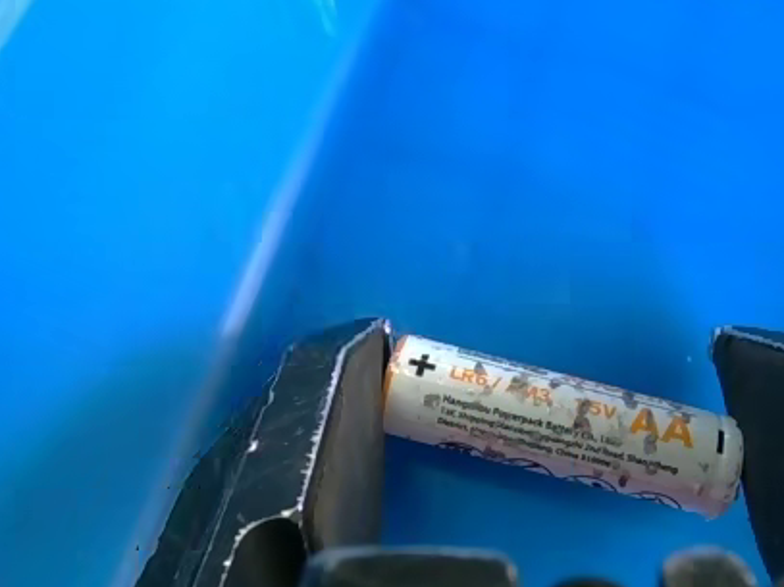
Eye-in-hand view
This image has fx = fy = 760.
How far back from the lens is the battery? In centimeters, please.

Somewhere near 10.3 cm.

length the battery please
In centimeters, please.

About 4.8 cm.

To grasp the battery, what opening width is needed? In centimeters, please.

1.3 cm or so.

